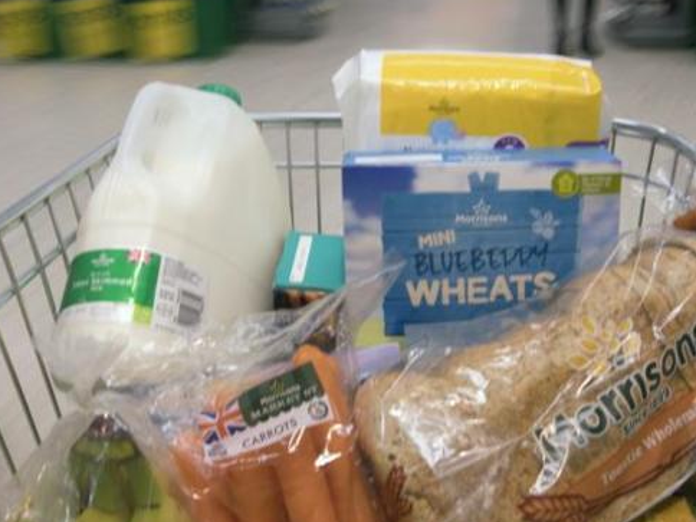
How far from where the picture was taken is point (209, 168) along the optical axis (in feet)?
2.87

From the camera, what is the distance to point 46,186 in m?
0.86

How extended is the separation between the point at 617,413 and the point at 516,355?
0.09 metres

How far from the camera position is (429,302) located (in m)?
0.78

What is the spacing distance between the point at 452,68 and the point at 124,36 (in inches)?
122

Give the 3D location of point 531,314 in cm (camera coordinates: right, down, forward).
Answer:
(16, 5, 74)

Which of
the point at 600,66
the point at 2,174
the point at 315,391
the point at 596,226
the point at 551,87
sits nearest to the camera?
the point at 315,391

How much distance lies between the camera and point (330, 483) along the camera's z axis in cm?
63

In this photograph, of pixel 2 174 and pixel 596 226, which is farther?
pixel 2 174

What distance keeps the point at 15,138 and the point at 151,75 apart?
0.95 meters

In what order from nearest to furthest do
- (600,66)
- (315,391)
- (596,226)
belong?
(315,391), (596,226), (600,66)

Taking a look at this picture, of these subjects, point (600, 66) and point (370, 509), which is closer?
point (370, 509)

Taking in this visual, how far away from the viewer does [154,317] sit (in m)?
0.75

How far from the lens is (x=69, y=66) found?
12.2 ft

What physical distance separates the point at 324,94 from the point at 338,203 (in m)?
1.45

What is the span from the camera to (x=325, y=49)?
3.91 metres

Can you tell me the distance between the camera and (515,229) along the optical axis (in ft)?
2.51

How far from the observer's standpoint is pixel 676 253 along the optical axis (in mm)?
682

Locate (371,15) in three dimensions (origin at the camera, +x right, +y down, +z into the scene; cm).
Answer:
(14, -132, 483)

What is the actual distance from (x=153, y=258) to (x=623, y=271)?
1.33 feet

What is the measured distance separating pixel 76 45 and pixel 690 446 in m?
3.54

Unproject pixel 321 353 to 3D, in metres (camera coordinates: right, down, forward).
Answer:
(-0.02, 0.07, 0.68)

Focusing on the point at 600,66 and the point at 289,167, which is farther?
the point at 600,66
